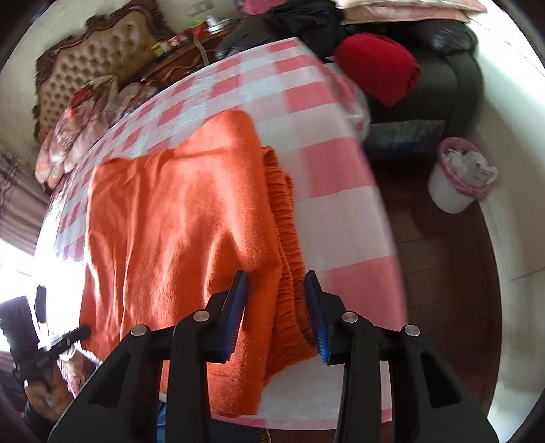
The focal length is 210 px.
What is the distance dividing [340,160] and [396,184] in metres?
0.708

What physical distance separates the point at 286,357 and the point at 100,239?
24.1cm

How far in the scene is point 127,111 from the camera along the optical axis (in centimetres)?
88.4

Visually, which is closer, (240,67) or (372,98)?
(240,67)

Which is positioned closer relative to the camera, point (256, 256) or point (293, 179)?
point (256, 256)

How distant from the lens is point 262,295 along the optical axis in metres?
0.102

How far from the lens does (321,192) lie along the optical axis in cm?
16.1

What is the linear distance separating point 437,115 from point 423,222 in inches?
15.38

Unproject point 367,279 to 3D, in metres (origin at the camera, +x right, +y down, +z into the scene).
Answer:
(0.061, 0.036, 0.128)

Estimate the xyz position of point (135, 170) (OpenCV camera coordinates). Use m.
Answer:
(-0.163, -0.065, 0.200)

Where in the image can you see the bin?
(456, 180)

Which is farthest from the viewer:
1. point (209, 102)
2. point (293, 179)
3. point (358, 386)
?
point (209, 102)

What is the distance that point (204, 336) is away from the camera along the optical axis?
0.066 m

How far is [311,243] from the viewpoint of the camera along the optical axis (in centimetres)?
14.8

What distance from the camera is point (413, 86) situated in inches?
14.79

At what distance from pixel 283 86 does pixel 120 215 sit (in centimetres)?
25.4

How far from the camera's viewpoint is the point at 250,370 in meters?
0.084

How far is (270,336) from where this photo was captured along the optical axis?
3.81 inches
